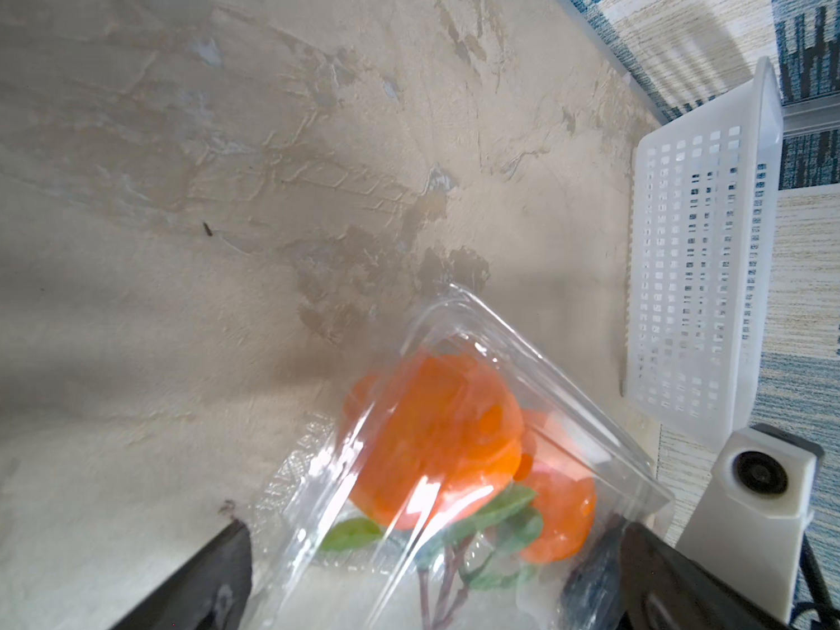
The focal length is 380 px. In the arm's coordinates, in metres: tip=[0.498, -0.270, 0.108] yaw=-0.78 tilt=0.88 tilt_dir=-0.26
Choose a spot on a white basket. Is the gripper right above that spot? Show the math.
White basket: pixel (708, 161)
Going straight down, the gripper lands at: (292, 448)
Gap right in the picture ≈ 0.349 m
Gap up in the picture ≈ 0.171 m
Picture right, in the arm's axes = (cos(yaw), sin(yaw)) = (cos(-0.78), sin(-0.78)) = (0.711, -0.703)
Picture up, in the arm's axes = (-sin(yaw), cos(yaw)) = (0.703, 0.711)
Move = gap right * picture right + gap up * picture up = 0.349 * (0.711, -0.703) + 0.171 * (0.703, 0.711) = (0.368, -0.124) m
New position = tip + move = (0.498, -0.270) + (0.368, -0.124) = (0.866, -0.394) m
Length of the move = sqrt(0.368^2 + (-0.124)^2) = 0.388 m
Lined up (within 0.02 m)? 0.388 >= 0.02, so no
